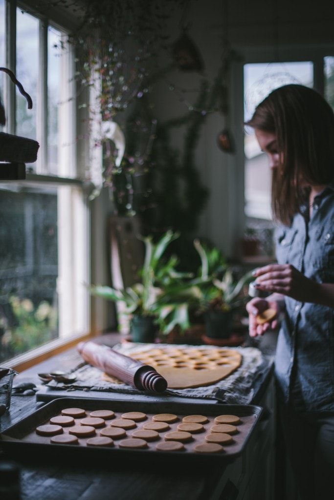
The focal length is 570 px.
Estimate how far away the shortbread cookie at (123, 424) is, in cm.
129.9
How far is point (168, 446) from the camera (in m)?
1.140
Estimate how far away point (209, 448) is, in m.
1.121
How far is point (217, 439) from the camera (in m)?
1.186
